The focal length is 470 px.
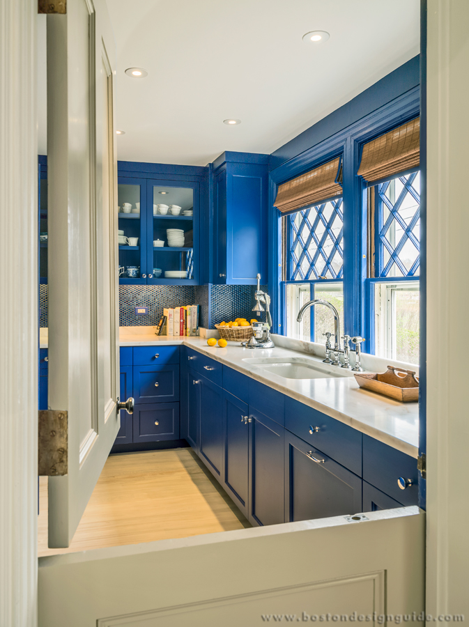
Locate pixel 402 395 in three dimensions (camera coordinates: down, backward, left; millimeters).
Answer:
(316, -1809, -648)

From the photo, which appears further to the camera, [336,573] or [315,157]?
[315,157]

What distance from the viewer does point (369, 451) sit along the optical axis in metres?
1.51

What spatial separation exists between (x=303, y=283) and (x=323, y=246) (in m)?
0.42

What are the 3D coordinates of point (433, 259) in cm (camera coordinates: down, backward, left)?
(-10, -88, -38)

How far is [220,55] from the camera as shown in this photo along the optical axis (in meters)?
2.35

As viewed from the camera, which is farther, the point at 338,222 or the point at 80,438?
the point at 338,222

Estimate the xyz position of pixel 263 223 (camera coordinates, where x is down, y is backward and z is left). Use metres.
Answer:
(-0.80, -4.14, -0.26)

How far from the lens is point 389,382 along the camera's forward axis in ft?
6.75

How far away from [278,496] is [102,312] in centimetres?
148

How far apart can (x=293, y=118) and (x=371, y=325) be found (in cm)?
151

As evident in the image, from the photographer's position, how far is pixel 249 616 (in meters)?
0.80

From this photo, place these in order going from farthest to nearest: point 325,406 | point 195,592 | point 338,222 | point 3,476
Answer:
point 338,222 > point 325,406 > point 195,592 > point 3,476

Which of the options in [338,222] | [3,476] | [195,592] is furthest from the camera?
[338,222]

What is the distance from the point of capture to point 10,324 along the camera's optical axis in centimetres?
64

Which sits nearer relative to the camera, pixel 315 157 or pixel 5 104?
pixel 5 104

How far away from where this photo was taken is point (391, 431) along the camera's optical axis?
4.65 ft

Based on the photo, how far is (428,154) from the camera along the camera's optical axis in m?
0.90

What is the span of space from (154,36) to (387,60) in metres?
1.15

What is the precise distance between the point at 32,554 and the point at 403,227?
2.34 meters

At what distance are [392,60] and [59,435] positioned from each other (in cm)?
241

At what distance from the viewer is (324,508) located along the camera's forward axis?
179 cm

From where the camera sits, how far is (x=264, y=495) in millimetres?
2391
